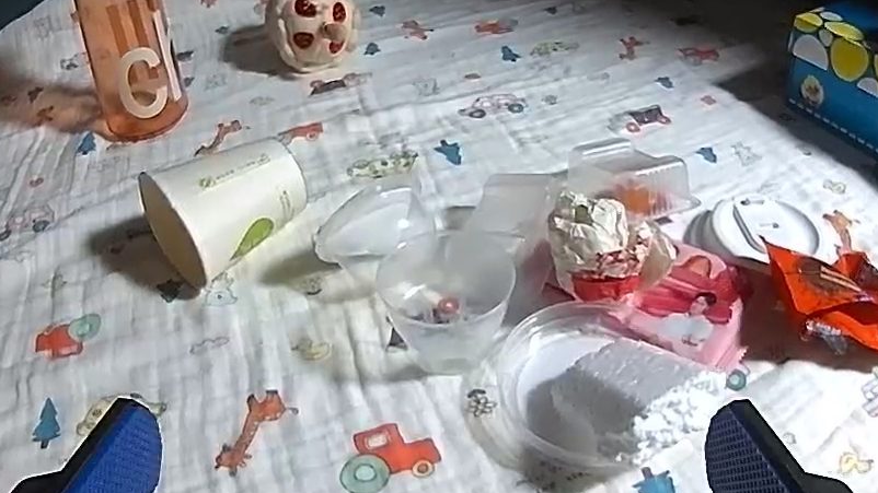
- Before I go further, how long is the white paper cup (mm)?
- 94 mm.
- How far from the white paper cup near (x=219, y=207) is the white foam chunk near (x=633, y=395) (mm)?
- 237 mm.
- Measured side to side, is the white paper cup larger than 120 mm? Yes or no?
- No.
